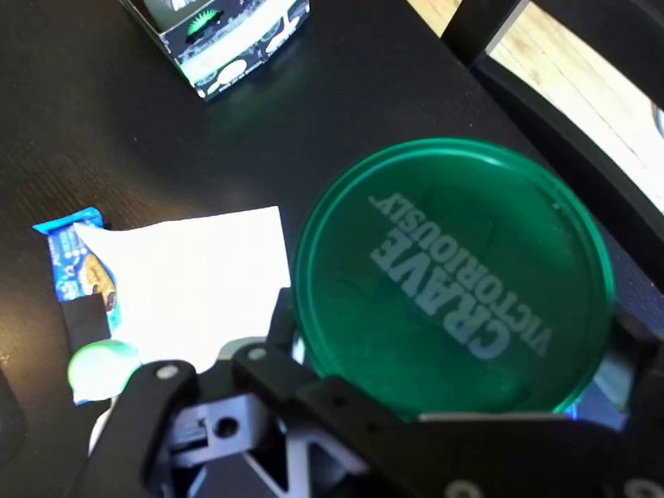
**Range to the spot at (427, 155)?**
Looks like 6 inches.

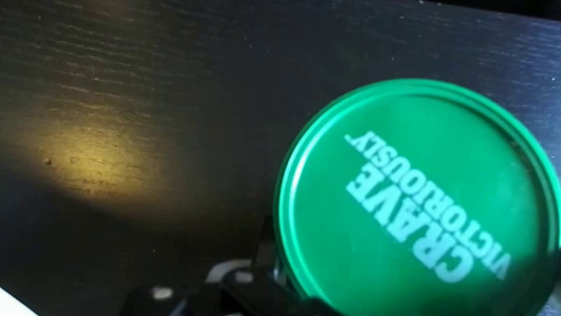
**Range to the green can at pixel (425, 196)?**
Looks like 6 inches.

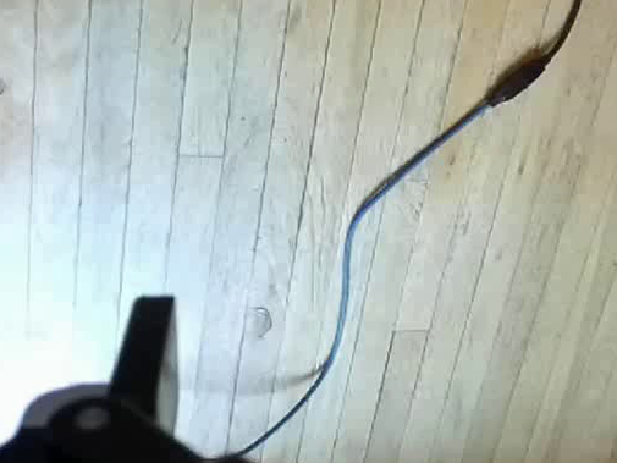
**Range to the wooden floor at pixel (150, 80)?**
Looks like 49 inches.

